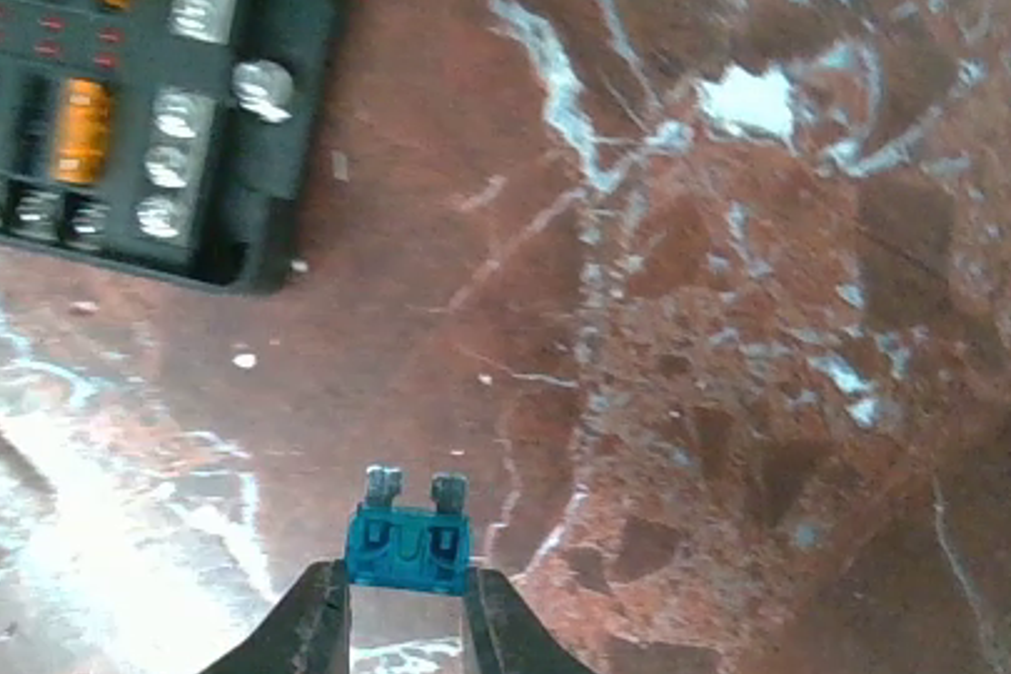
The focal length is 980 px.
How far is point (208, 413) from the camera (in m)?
0.226
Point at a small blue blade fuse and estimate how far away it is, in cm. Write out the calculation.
Pixel: (400, 545)
Edges: (353, 524), (470, 537)
Size in the image = sqrt((470 - 353)**2 + (537 - 524)**2) = 118 px
Actual size ~ 1.7 cm
Distance = focal length * actual size / size in the image = 980 * 1.7 / 118 = 14.1 cm
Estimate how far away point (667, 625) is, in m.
0.222
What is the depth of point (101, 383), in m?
0.228
